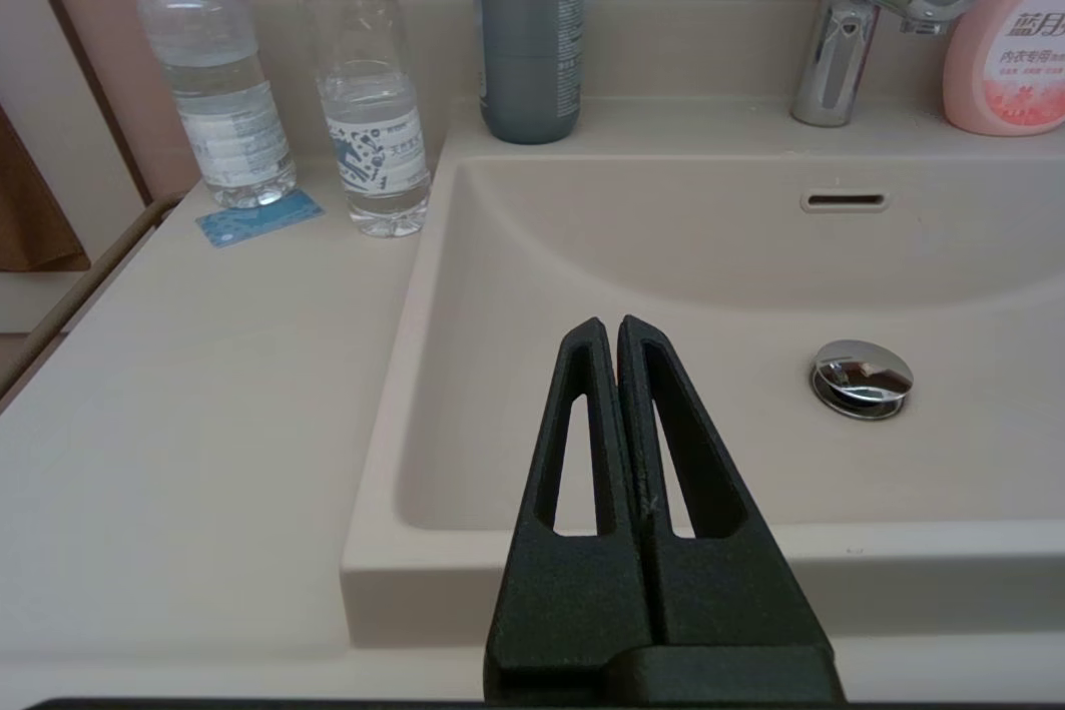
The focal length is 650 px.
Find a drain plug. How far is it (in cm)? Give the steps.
Location: (862, 379)
Edges: (815, 359), (904, 399)
Size in pixels = sqrt((904 - 815)^2 + (399 - 359)^2) = 98 px
Real size ≈ 6.3 cm
Depth = focal length * real size / size in pixels = 650 * 6.3 / 98 = 41.8 cm
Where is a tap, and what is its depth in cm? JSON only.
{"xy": [836, 53], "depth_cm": 46.7}
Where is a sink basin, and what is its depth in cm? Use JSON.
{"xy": [1036, 268], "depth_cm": 50.0}
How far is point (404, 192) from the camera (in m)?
0.46
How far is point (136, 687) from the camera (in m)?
0.24
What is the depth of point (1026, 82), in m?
0.46
